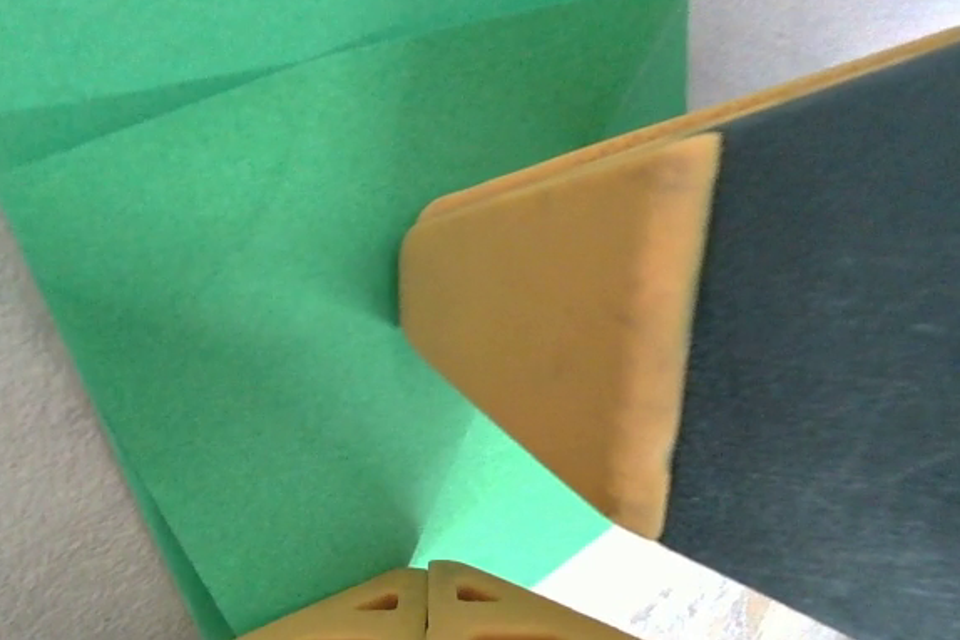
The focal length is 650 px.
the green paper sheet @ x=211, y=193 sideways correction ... 2 cm left
